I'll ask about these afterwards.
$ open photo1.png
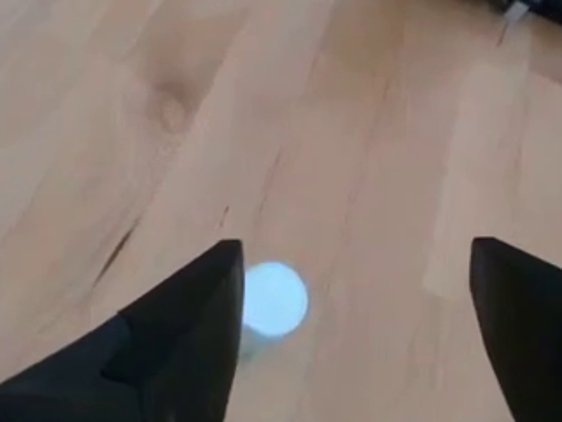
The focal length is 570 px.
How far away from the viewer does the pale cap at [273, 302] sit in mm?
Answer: Roughly 209 mm
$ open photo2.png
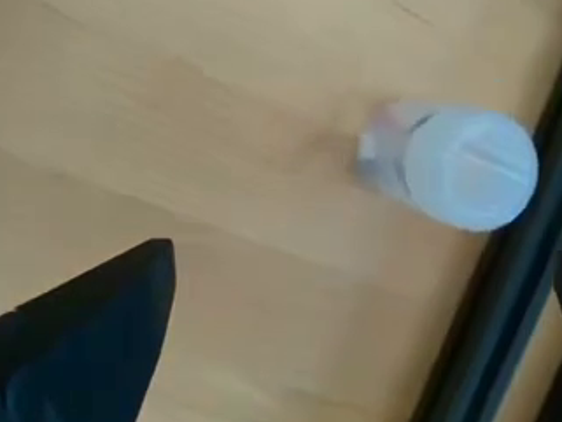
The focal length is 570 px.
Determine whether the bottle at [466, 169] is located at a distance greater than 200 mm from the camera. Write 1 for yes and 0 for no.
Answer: 0
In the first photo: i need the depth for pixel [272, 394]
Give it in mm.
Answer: Roughly 256 mm
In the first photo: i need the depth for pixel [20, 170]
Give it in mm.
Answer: Roughly 268 mm
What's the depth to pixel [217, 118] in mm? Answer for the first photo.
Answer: Roughly 305 mm
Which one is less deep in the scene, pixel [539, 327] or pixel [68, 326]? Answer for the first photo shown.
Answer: Pixel [539, 327]
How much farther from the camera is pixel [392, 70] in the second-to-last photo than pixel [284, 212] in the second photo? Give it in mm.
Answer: 150 mm
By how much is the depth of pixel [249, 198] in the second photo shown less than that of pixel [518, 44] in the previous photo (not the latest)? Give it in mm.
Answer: 193 mm
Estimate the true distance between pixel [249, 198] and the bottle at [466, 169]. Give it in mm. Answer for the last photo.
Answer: Roughly 79 mm
